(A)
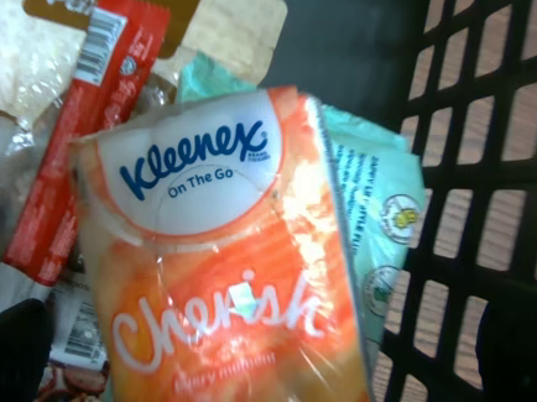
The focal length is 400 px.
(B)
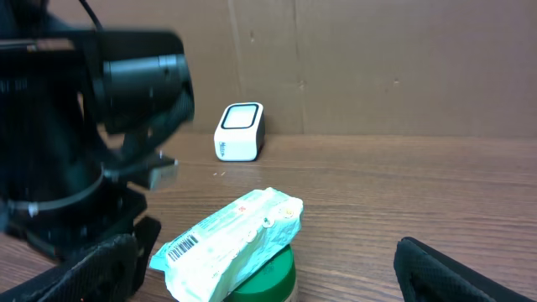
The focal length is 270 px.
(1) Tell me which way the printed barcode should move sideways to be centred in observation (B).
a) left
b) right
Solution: b)
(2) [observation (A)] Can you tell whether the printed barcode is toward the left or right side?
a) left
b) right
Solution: a)
